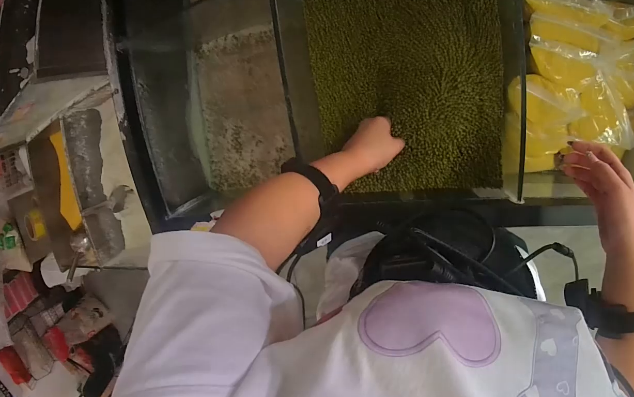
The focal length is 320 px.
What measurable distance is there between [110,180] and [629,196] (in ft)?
3.126

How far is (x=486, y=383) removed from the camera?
123 millimetres

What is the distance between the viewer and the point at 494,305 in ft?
0.529

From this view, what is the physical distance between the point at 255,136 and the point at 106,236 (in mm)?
477

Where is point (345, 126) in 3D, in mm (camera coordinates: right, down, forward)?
(42, -112, 486)

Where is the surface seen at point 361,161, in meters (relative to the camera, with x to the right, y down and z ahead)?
(0.055, -0.047, 0.398)

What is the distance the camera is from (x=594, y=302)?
21.9 cm

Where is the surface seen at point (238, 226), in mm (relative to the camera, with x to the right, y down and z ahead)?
(-71, 24, 279)

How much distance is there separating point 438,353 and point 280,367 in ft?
0.287

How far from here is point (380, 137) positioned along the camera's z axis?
41.0 centimetres

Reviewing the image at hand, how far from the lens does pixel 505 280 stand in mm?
256

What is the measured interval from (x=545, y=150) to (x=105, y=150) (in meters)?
0.942

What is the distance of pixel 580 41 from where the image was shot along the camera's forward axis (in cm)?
29.3

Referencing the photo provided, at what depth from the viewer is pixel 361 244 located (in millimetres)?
463

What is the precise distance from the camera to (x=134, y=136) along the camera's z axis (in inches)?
18.45

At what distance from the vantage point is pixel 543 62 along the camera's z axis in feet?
1.042

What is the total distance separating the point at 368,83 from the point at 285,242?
27.7 cm

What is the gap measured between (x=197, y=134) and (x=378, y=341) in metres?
0.604
